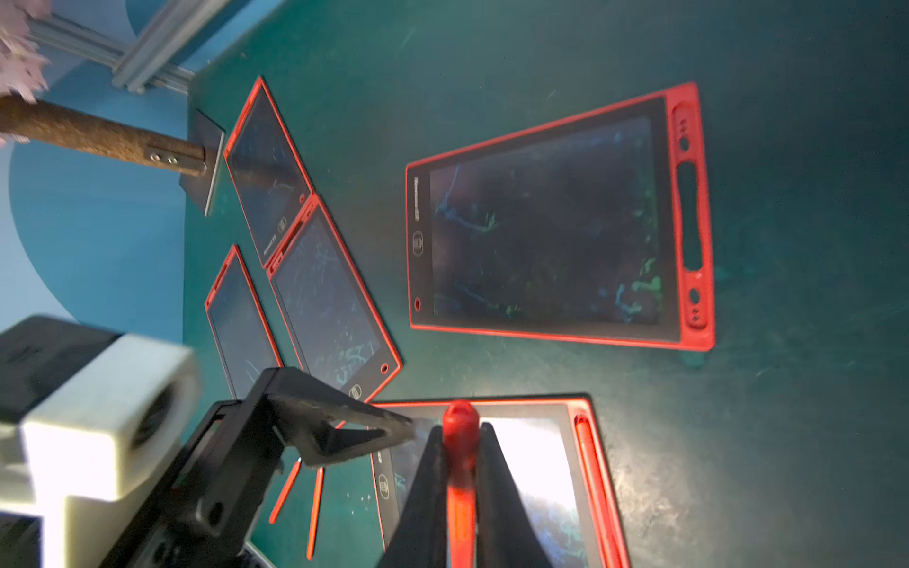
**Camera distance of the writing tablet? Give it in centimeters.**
Close to 22.8 cm.

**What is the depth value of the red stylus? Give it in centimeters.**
That's 9.0 cm.

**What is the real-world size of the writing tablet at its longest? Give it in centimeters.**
Maybe 22.5 cm.

